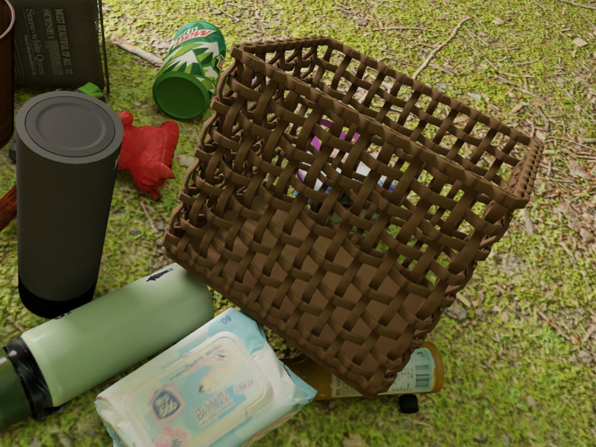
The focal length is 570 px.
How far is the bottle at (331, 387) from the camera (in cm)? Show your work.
Opposite edges: (294, 373), (441, 356)
True span across the line of sight ~ 15.2 cm
Span in pixels = sqrt((441 - 294)**2 + (373 - 356)**2) = 148 px
Distance from the camera = focal length * true span / span in pixels = 570 * 15.2 / 148 = 58.5 cm
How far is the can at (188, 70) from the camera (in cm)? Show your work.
Opposite edges: (207, 22), (173, 117)
True span across the line of sight ~ 14.7 cm
Span in pixels = sqrt((207 - 173)**2 + (117 - 22)**2) = 101 px
Distance from the camera = focal length * true span / span in pixels = 570 * 14.7 / 101 = 83.0 cm
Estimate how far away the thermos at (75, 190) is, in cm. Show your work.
Opposite edges: (65, 90), (65, 312)
True span across the line of sight ~ 20.9 cm
Span in pixels = 312 - 90 = 222 px
Distance from the camera = focal length * true span / span in pixels = 570 * 20.9 / 222 = 53.7 cm
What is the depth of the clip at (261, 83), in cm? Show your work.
Opposite edges: (251, 82), (270, 82)
True span across the line of sight ~ 3.1 cm
Span in pixels = 270 - 251 = 19 px
Distance from the camera = focal length * true span / span in pixels = 570 * 3.1 / 19 = 93.0 cm
